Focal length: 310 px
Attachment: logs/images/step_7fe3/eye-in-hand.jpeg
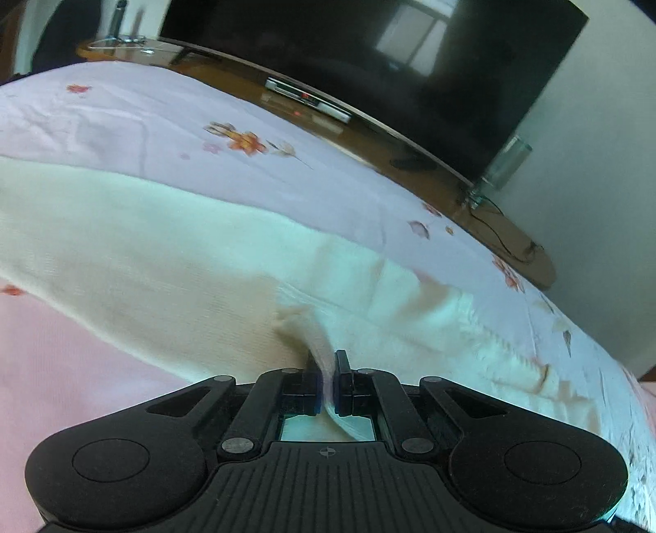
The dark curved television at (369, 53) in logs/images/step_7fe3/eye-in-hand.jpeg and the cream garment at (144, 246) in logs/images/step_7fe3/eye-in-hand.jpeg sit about 79.4 cm from each other.
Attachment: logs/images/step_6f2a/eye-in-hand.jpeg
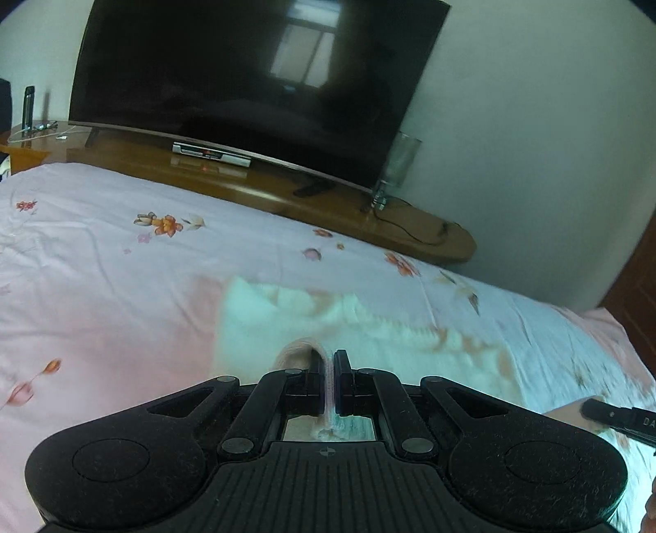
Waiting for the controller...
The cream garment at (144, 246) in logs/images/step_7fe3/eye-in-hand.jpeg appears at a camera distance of 15.8 cm.
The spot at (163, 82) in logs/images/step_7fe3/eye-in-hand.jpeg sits 32.1 cm from the camera.
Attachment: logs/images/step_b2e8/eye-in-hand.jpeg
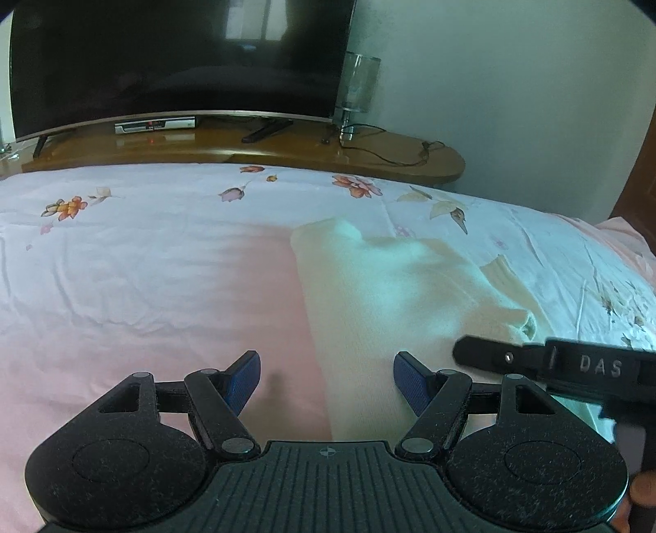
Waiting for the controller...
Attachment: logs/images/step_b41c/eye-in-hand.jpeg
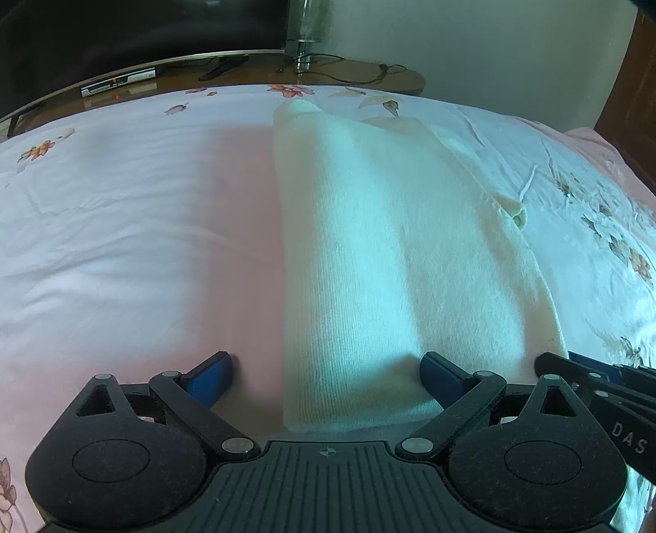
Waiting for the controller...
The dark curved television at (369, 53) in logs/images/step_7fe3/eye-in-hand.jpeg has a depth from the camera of 64.3 cm.
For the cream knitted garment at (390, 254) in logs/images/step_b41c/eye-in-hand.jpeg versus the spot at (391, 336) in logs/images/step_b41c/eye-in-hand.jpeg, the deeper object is the cream knitted garment at (390, 254) in logs/images/step_b41c/eye-in-hand.jpeg.
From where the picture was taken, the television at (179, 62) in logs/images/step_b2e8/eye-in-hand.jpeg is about 59.8 cm away.
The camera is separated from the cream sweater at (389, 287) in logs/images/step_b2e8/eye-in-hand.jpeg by 20.6 cm.
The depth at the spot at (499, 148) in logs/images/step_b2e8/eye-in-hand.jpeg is 106.5 cm.
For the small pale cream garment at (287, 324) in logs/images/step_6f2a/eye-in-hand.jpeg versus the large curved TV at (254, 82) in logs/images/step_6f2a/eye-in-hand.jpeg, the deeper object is the large curved TV.
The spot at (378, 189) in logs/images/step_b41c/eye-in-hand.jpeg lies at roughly 19.3 cm from the camera.
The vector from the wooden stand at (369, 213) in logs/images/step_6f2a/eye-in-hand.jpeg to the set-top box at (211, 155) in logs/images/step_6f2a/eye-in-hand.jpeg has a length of 54.3 cm.
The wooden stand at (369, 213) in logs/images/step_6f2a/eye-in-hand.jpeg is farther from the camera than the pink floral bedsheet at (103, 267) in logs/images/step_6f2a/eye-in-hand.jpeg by 66.8 cm.
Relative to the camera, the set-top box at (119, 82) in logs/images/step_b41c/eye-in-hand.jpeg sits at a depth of 62.4 cm.
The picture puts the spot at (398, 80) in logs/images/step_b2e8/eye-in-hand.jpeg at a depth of 89.4 cm.
